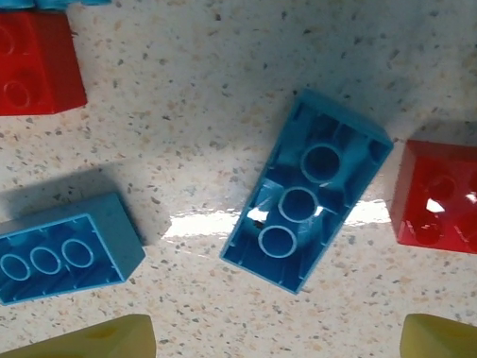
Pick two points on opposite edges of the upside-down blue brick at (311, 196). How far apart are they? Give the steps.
True size ≈ 3.1 cm
Endpoints: (262, 172), (348, 215)
Size in pixels = √((348 − 262)² + (215 − 172)²) = 96 px
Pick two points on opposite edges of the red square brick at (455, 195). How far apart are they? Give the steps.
True size ≈ 3.5 cm
Endpoints: (448, 251), (462, 146)
Size in pixels = √((462 − 448)² + (251 − 146)²) = 106 px
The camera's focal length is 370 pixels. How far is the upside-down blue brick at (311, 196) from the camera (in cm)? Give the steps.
Distance from the camera = focal length × true size / size in pixels = 370 × 3.1 / 96 = 11.9 cm
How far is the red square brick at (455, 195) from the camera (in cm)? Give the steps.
Distance from the camera = focal length × true size / size in pixels = 370 × 3.5 / 106 = 12.2 cm
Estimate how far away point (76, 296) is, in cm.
18.2
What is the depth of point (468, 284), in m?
0.148
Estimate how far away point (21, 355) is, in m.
0.068
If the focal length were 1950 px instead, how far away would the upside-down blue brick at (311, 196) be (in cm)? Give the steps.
Distance from the camera = focal length × true size / size in pixels = 1950 × 3.1 / 96 = 63.0 cm
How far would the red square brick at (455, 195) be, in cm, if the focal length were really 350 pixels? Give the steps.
Distance from the camera = focal length × true size / size in pixels = 350 × 3.5 / 106 = 11.6 cm
